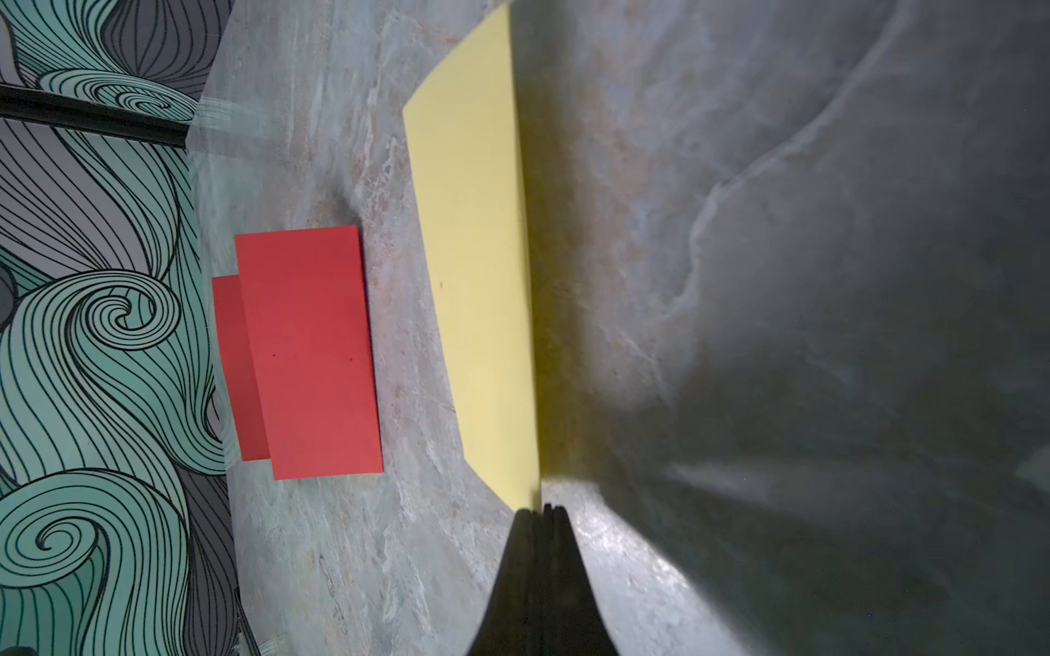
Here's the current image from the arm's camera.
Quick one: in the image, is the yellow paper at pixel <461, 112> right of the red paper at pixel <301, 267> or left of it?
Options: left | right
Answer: right
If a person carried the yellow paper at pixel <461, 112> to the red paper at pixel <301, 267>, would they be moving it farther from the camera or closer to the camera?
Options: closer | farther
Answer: farther
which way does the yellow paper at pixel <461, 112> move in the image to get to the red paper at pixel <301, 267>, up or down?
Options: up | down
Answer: down
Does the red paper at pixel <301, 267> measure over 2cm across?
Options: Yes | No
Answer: Yes
